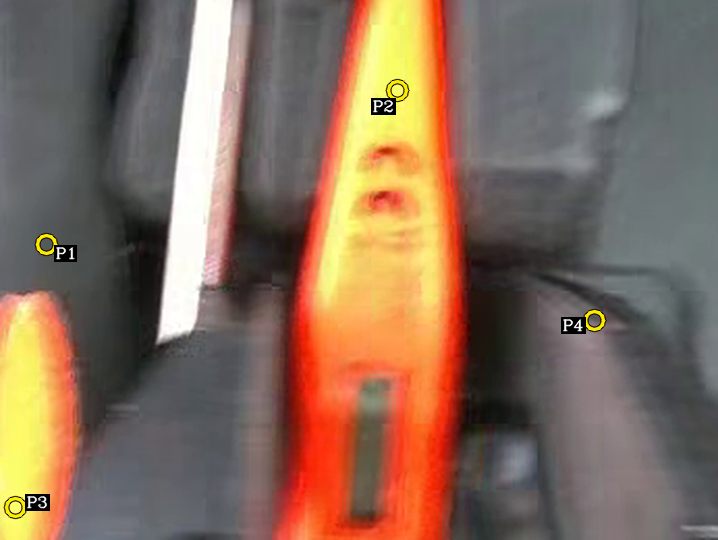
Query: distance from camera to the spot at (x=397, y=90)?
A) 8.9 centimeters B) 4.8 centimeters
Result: A
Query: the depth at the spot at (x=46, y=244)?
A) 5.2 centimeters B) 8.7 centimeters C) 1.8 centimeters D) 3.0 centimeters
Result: B
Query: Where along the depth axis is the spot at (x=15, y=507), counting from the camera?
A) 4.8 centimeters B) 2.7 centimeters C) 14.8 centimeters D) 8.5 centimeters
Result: D
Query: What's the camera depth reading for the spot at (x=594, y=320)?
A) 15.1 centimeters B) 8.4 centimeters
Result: B
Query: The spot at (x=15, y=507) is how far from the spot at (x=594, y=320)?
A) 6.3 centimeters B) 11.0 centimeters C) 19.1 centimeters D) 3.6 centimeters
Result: A
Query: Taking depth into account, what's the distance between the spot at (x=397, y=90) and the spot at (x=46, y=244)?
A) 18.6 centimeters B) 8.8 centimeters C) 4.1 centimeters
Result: C
